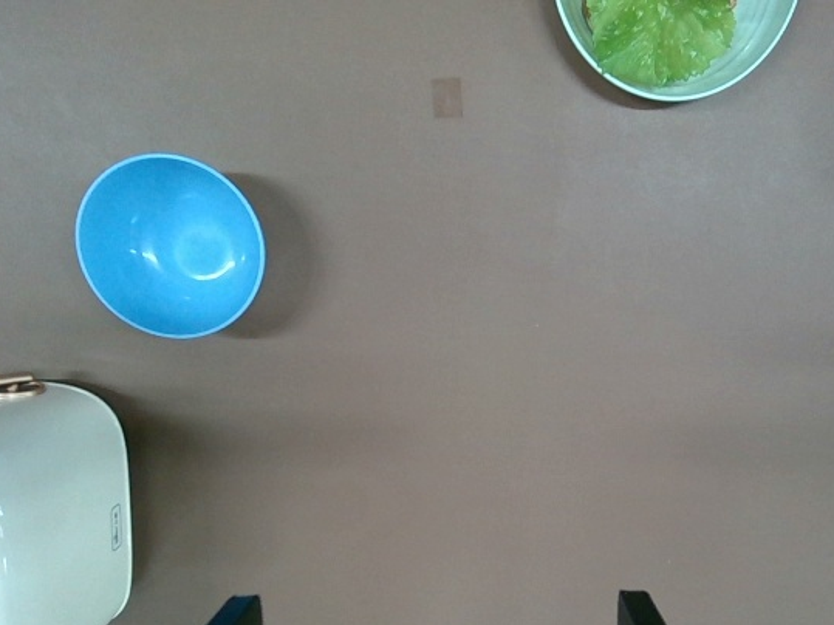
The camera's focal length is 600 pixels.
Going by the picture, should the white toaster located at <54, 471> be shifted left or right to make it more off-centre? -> Left
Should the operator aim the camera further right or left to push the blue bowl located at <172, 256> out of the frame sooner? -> Right
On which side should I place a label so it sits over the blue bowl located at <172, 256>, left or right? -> Left
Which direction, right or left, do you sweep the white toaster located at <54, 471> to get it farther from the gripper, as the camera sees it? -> Left
